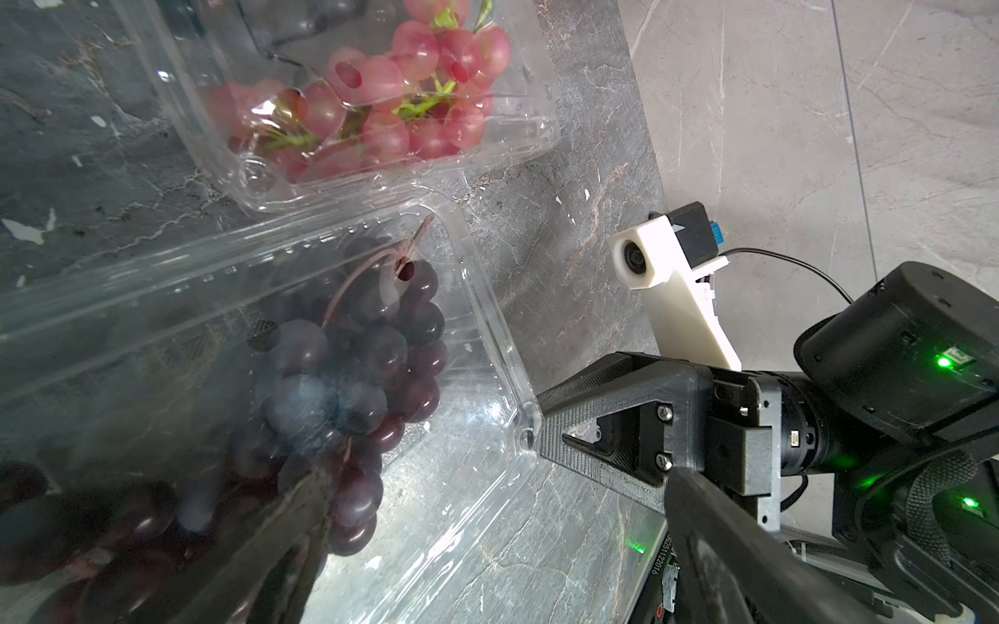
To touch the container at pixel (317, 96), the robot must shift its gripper seven centimetres to the left, nine centimetres up and nine centimetres forward.
